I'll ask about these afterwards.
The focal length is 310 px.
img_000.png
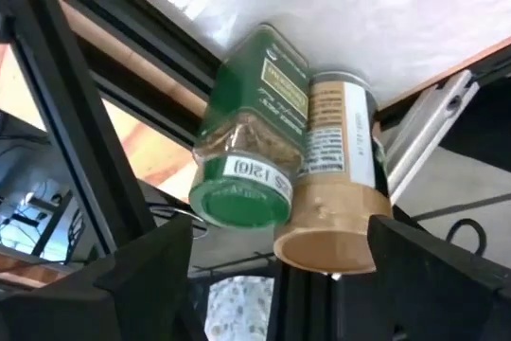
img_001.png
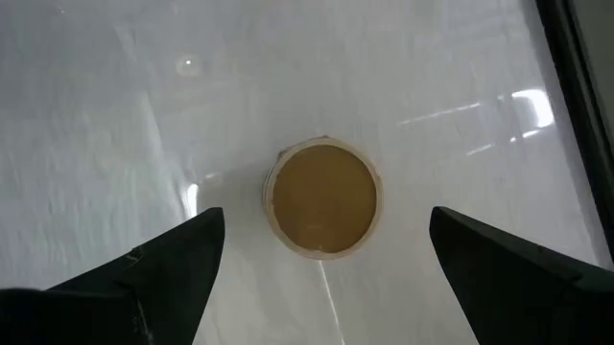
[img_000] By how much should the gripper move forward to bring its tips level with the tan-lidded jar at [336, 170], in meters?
0.040 metres

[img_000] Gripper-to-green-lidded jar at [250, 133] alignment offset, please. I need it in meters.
left: 0.012 metres, then up: 0.027 metres

